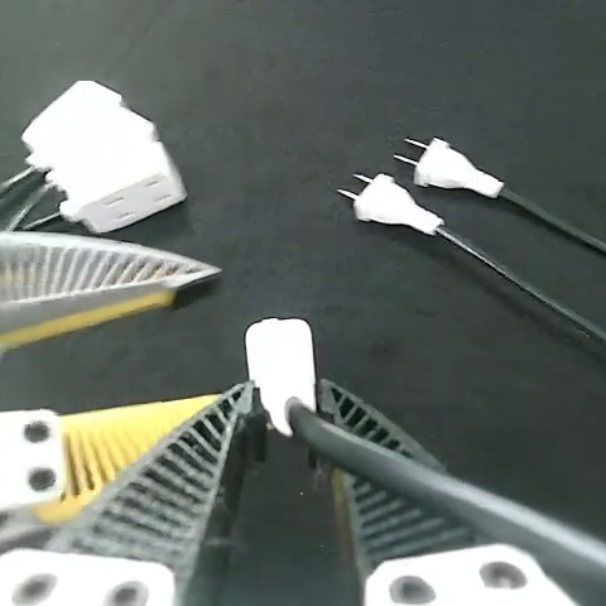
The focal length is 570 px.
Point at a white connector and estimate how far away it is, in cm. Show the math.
Pixel: (280, 354)
Endpoints: (276, 319), (288, 435)
Apparent size = √((288 − 276)² + (435 − 319)²) = 117 px
True size ≈ 2.6 cm
Distance = focal length × true size / apparent size = 570 × 2.6 / 117 = 12.7 cm
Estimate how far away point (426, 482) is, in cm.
8.7
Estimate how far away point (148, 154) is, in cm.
27.5
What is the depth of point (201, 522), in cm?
8.4
